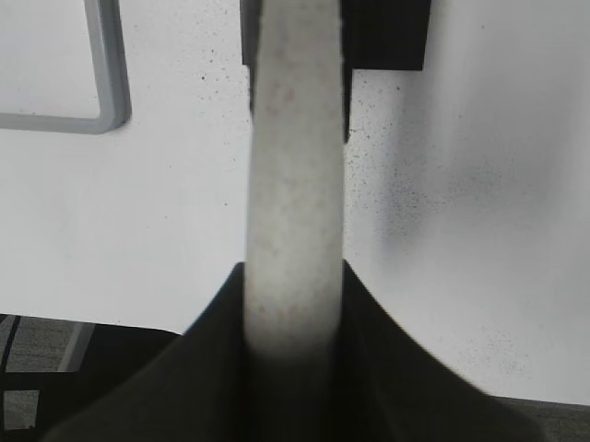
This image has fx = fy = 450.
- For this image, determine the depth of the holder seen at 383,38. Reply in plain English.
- Relative to the camera, the holder seen at 383,38 sits at a depth of 18.6 centimeters.
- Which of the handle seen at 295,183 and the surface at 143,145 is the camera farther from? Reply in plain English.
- Checking the handle seen at 295,183 against the surface at 143,145, the farther from the camera turns out to be the surface at 143,145.
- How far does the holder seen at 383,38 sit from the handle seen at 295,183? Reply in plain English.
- The Euclidean distance from the handle seen at 295,183 to the holder seen at 383,38 measures 12.6 centimeters.
